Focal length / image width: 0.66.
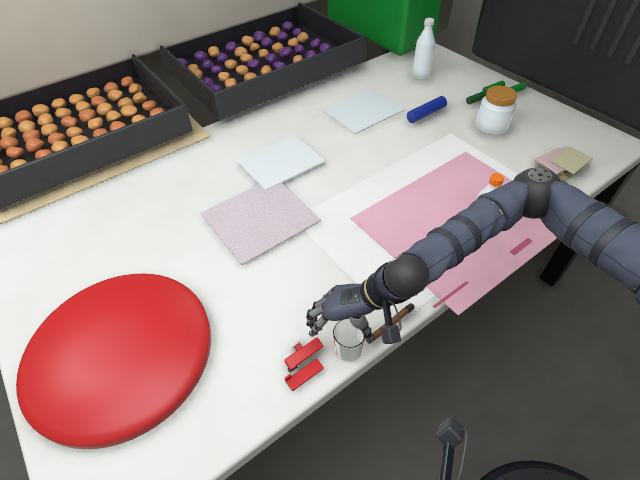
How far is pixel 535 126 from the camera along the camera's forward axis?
4.896 feet

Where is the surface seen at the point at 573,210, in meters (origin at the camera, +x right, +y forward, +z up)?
(0.423, 0.716, 0.049)

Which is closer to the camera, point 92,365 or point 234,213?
point 92,365

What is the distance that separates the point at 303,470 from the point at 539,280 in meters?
1.323

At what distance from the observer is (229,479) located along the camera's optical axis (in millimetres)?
1467

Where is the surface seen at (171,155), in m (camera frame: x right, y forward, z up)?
(-0.496, 1.433, 0.282)

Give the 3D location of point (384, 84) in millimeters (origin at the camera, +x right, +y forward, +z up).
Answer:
(255, 1699, 616)

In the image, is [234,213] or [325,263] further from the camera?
[234,213]

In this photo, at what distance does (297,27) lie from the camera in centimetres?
198.2

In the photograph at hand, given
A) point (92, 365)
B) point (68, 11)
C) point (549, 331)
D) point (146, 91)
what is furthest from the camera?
point (549, 331)

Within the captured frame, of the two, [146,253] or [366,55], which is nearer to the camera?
[146,253]

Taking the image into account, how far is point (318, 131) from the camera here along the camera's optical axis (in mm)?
1503

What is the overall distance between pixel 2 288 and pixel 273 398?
767 mm

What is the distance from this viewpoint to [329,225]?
120.5 centimetres

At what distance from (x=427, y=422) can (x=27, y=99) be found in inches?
73.05

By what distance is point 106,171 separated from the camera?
1.371 m

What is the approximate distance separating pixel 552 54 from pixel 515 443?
139.2 centimetres

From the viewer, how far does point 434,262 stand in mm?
718

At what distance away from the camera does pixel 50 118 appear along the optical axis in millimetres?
1481

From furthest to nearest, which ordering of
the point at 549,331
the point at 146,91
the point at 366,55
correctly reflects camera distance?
the point at 366,55
the point at 549,331
the point at 146,91

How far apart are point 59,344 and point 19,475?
3.051 feet

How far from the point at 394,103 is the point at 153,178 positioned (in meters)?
0.894

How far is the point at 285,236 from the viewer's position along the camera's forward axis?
46.12 inches
